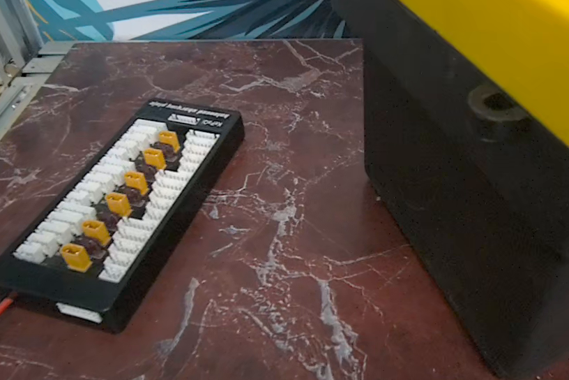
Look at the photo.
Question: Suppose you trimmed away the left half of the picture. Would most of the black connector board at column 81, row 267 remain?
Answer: No.

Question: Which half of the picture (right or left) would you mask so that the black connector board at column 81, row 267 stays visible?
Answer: Right.

